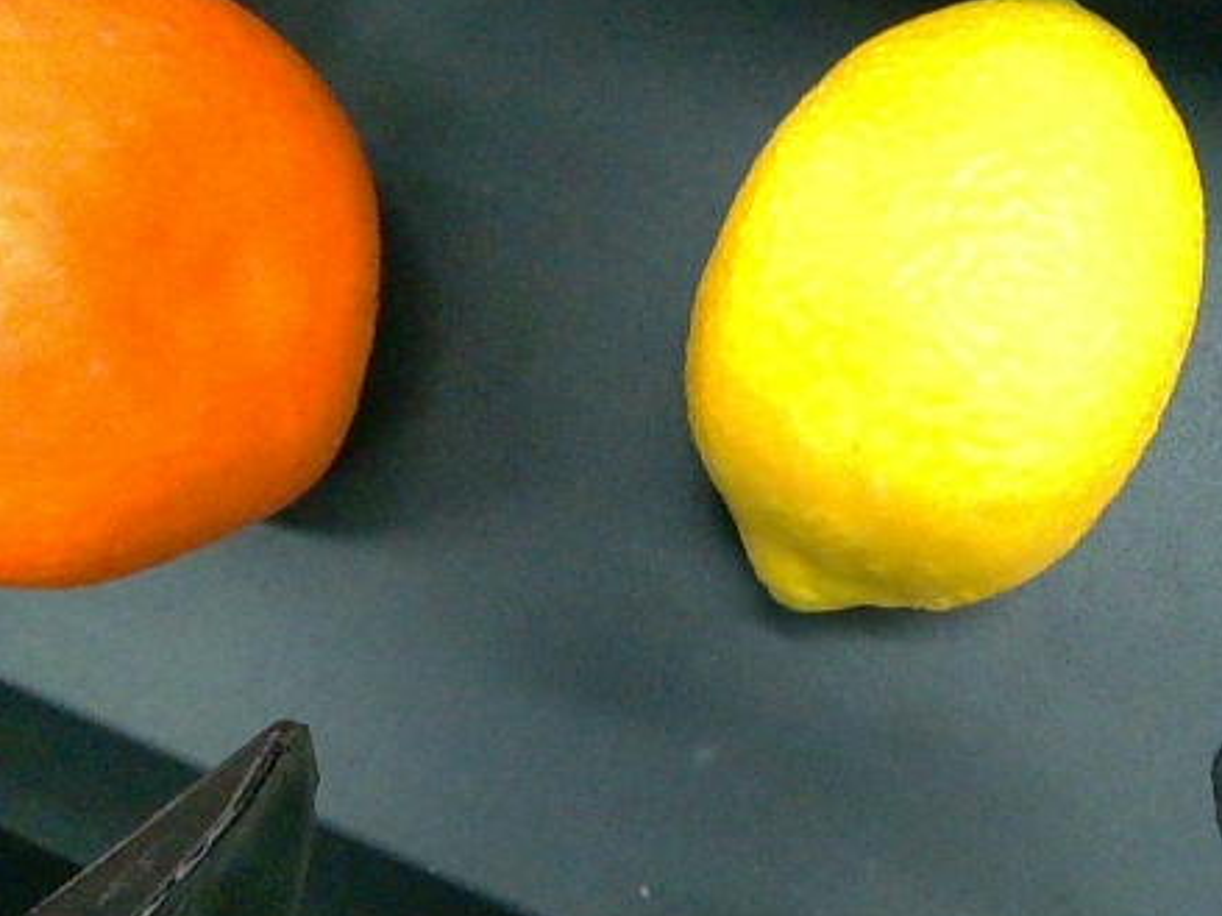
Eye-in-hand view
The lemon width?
2.8 inches.

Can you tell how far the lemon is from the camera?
5.0 inches.

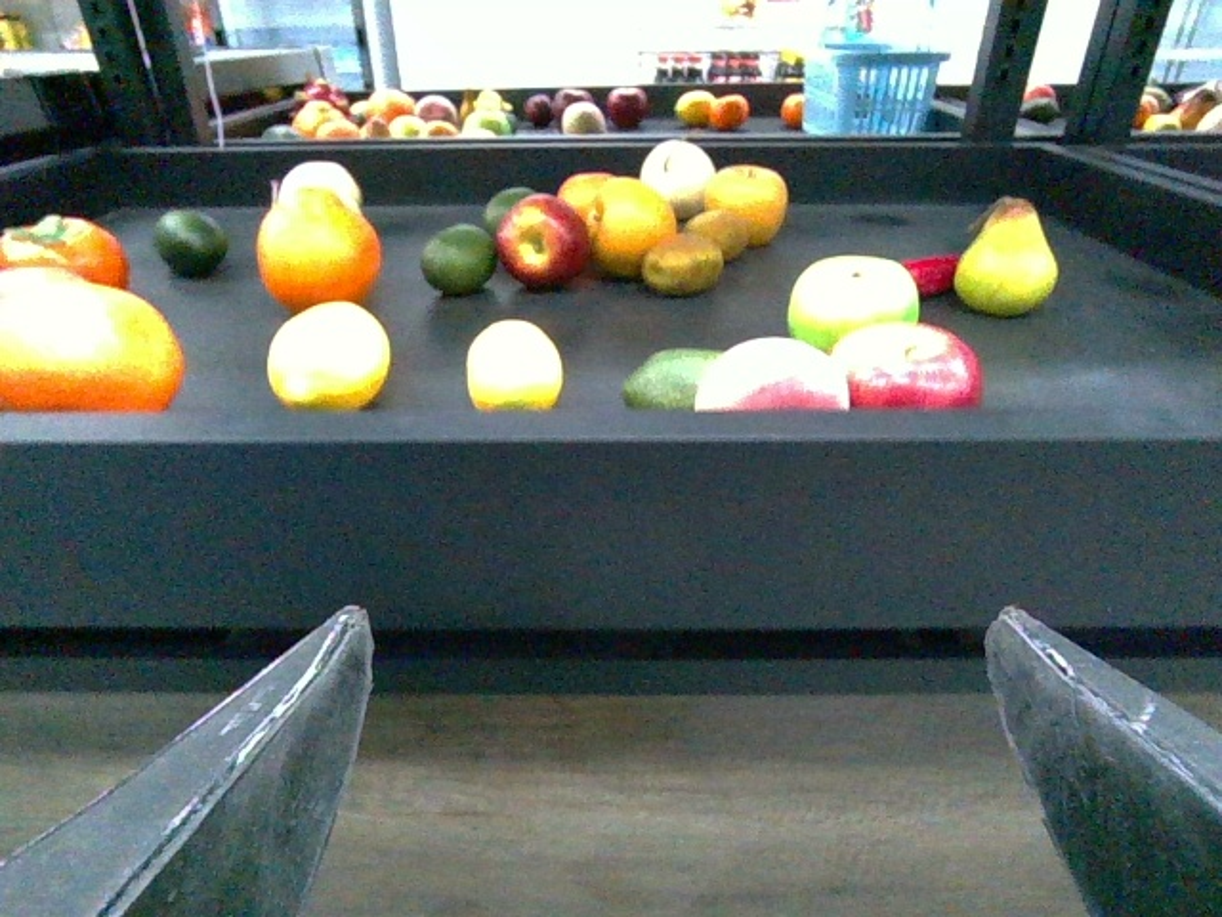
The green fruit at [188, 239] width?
2.6 inches.

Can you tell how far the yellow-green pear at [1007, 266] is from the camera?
23.9 inches.

